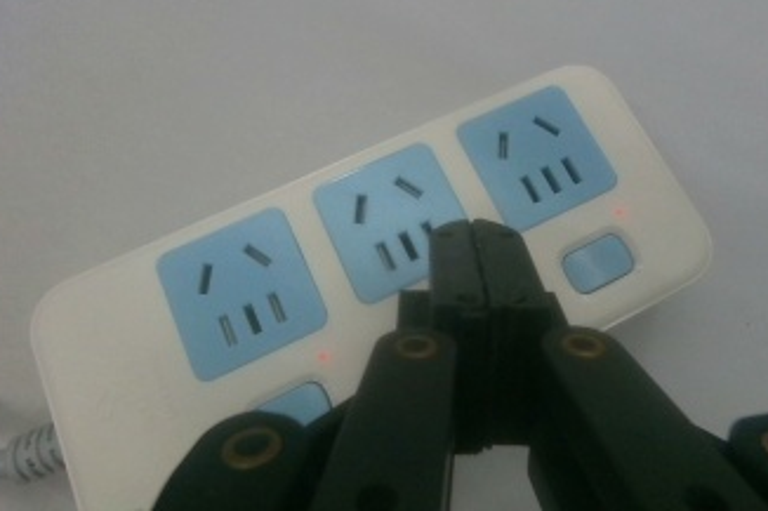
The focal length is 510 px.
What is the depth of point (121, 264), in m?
0.127
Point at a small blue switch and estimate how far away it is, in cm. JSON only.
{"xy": [597, 264], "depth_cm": 13.0}
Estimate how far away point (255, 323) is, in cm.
12.3
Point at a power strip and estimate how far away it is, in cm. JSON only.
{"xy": [229, 319], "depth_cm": 12.4}
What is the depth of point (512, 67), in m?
0.181
